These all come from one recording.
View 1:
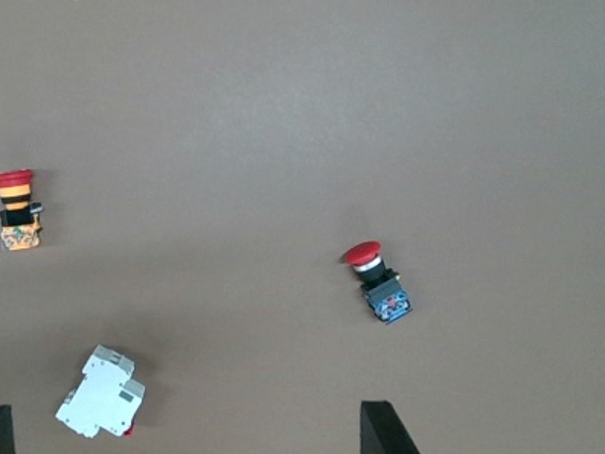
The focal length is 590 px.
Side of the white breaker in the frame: left.
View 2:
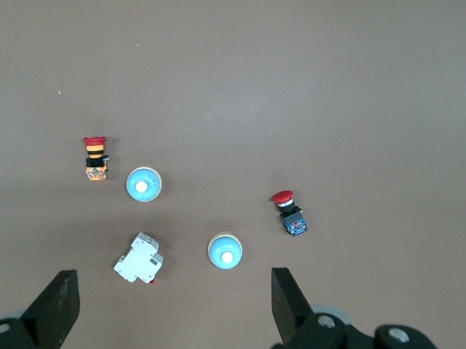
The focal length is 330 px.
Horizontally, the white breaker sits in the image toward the left.
